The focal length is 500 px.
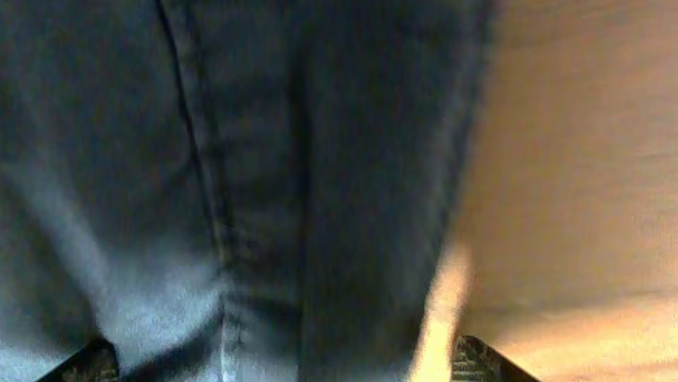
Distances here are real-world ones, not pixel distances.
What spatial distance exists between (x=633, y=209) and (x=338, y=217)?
4.7cm

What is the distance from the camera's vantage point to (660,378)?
107mm

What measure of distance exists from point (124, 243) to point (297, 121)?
0.033 meters

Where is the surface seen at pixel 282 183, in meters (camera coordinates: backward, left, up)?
(-0.075, 0.009, 0.001)

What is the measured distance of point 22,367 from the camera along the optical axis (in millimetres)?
84

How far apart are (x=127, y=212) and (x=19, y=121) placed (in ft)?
0.064

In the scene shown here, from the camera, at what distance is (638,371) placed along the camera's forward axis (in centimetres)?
10.5

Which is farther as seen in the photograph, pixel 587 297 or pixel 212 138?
pixel 587 297

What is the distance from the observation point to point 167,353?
0.284 ft

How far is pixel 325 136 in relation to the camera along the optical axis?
0.236ft

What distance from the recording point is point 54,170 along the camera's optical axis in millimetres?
68

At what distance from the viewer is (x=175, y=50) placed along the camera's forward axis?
0.064m

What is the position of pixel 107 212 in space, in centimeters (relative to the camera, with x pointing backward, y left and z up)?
(-7.2, 3.5, -0.3)

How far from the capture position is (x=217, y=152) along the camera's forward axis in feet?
0.234

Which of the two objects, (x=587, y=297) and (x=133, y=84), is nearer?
(x=133, y=84)

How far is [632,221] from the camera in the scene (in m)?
0.086

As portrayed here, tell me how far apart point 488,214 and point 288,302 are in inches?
1.39

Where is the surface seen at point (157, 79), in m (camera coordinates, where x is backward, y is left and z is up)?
(-0.065, 0.024, 0.015)

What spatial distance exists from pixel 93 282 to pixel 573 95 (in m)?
0.078
